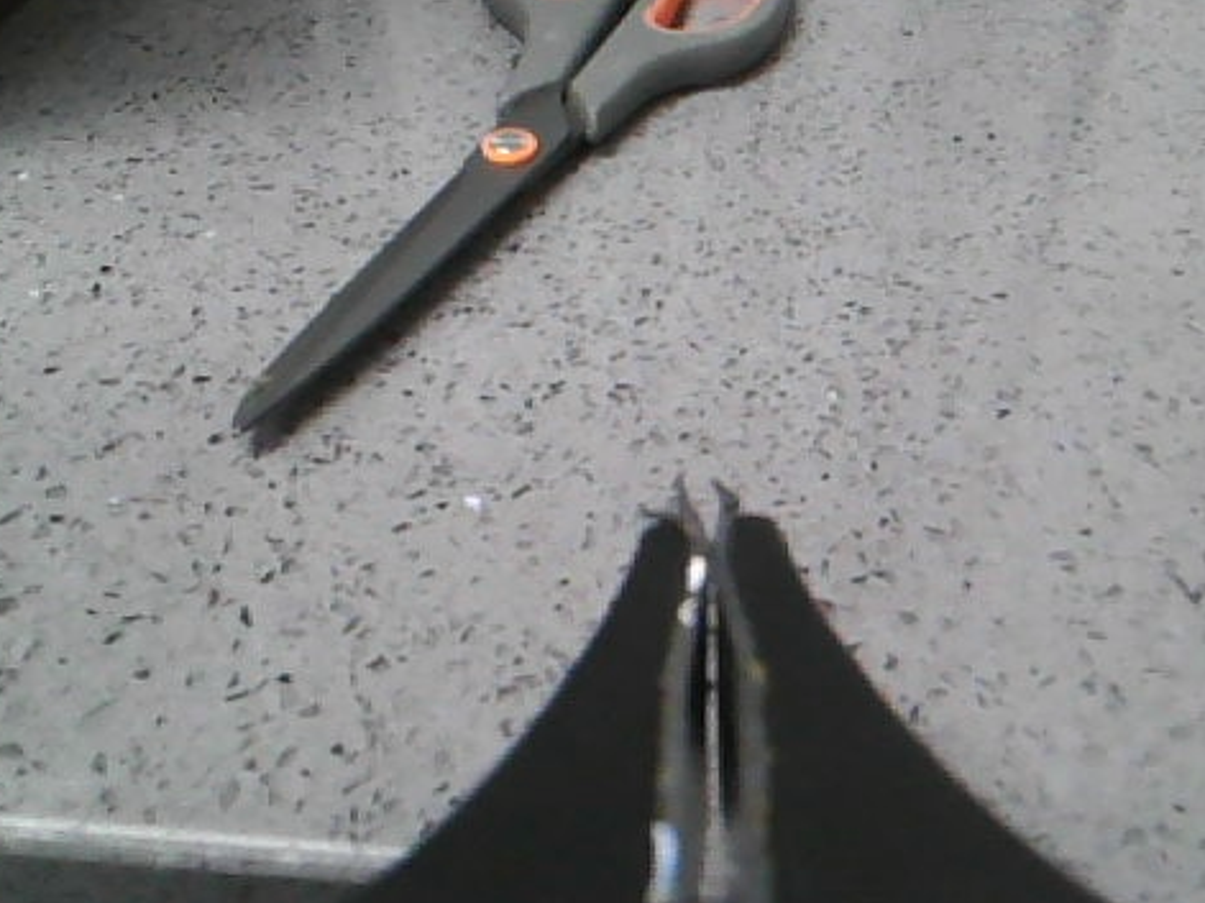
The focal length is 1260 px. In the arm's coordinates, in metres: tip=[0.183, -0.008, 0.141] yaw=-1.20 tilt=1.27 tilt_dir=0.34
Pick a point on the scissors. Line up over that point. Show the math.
Scissors: at (548, 131)
Where the gripper would land: (689, 857)
Offset right in the picture ≈ -0.029 m
Offset up in the picture ≈ 0.139 m
Picture right, in the arm's axes = (cos(yaw), sin(yaw)) = (cos(-1.20), sin(-1.20)) = (0.362, -0.932)
Picture up, in the arm's axes = (-sin(yaw), cos(yaw)) = (0.932, 0.362)
Move = offset right × picture right + offset up × picture up = -0.029 × (0.362, -0.932) + 0.139 × (0.932, 0.362) = (0.119, 0.077) m
Goal = tip + move = (0.183, -0.008) + (0.119, 0.077) = (0.302, 0.069) m
Distance to move = √(0.119² + 0.077²) = 0.142 m
Lined up before moving (within 0.02 m)? 0.142 ≥ 0.02, so no
